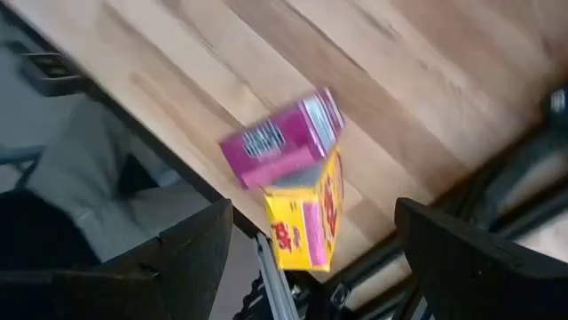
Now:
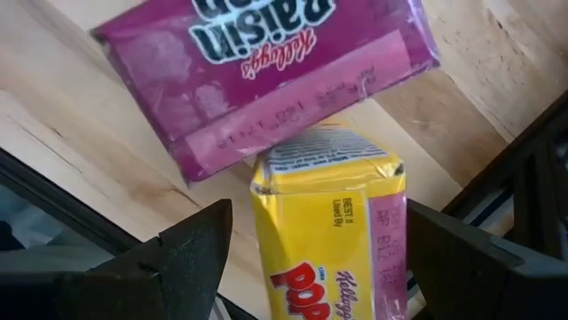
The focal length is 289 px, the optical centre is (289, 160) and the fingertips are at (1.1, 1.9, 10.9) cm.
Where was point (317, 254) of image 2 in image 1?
[285, 219]
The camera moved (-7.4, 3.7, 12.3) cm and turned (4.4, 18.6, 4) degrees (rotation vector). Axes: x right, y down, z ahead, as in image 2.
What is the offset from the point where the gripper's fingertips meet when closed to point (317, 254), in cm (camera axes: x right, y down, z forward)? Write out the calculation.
Same point in image 1: (285, 219)
Lens distortion: small
With the camera's turn undone = (285, 219) rotated by (-4.4, -18.6, -4) degrees = (192, 250)
Disparity in x = 192 - 317 = -125 px
Pixels from centre = 192 - 289 = -97 px
Depth = (focal length * move right - pixels from centre * move ahead) / disparity = (289 * (-7.4) - (-97) * 12.3) / (-125) = (-2138.6 - (-1193.1)) / (-125) = -945.5 / (-125) = 7.6 cm
Right of the camera = (x - centre x) * depth / focal length = (317 - 289) * 7.6 / 289 = 0.7 cm
Down from the camera = (y - centre y) * depth / focal length = (254 - 160) * 7.6 / 289 = 2.5 cm
From the fingertips = (right, down, depth) - fingertips = (0.7, 2.5, 7.6) - (1.1, 1.9, 10.9) = (-0.4, 0.6, -3.3) cm
Between the fingers? maybe
